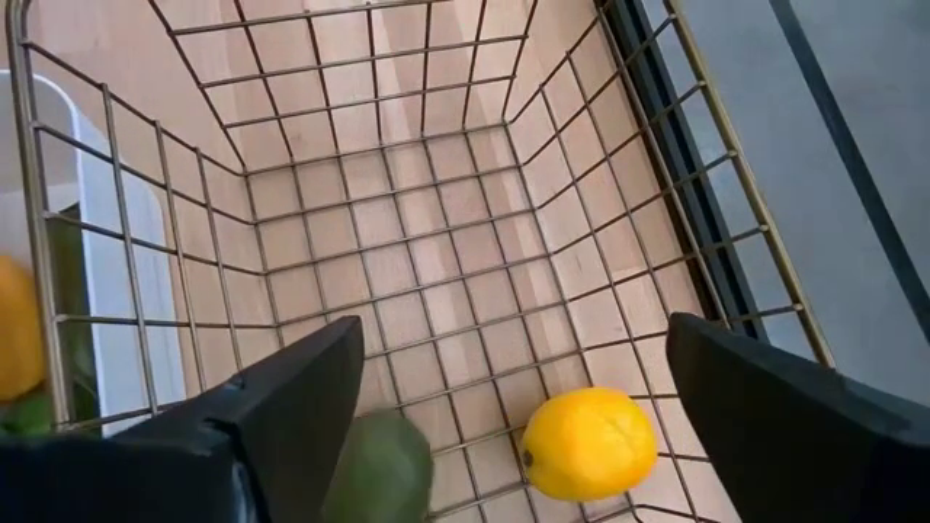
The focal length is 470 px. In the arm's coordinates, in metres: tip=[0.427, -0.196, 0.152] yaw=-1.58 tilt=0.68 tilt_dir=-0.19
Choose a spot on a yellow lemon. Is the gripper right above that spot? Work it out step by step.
Yellow lemon: at (590, 445)
Going straight down, the gripper lands at: (443, 383)
Error right in the image ≈ 0.059 m
Error up in the image ≈ -0.027 m
Image right, in the arm's axes = (cos(yaw), sin(yaw)) = (cos(-1.58), sin(-1.58)) = (-0.009, -1.000)
Image up, in the arm's axes = (-sin(yaw), cos(yaw)) = (1.000, -0.009)
Move = error right × image right + error up × image up = 0.059 × (-0.009, -1.000) + (-0.027) × (1.000, -0.009) = (-0.028, -0.059) m
Target = tip + move = (0.427, -0.196) + (-0.028, -0.059) = (0.399, -0.255) m
Distance to move = √((-0.028)² + (-0.059)²) = 0.065 m
Lined up (within 0.02 m)? 0.065 ≥ 0.02, so no
